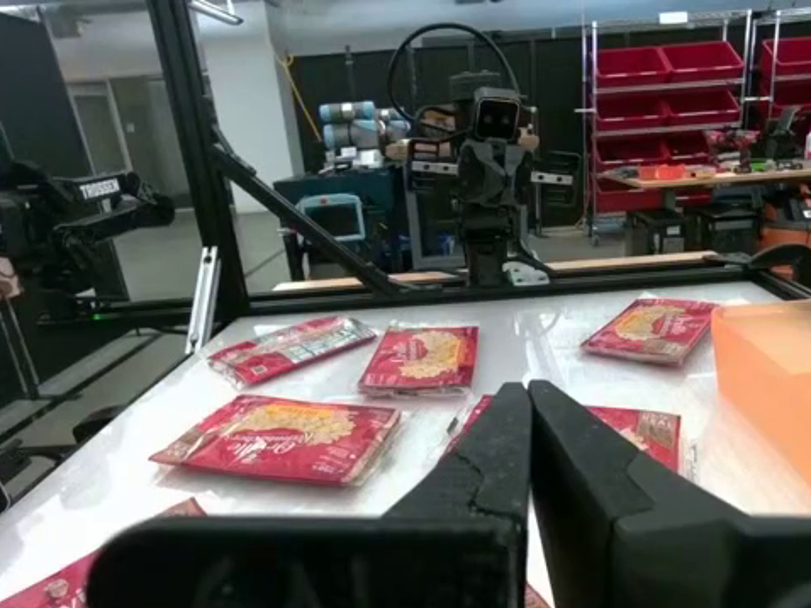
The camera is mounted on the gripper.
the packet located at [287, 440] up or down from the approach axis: down
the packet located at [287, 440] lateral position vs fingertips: left 5.9 inches
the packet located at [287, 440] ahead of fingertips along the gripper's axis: 10.1 inches
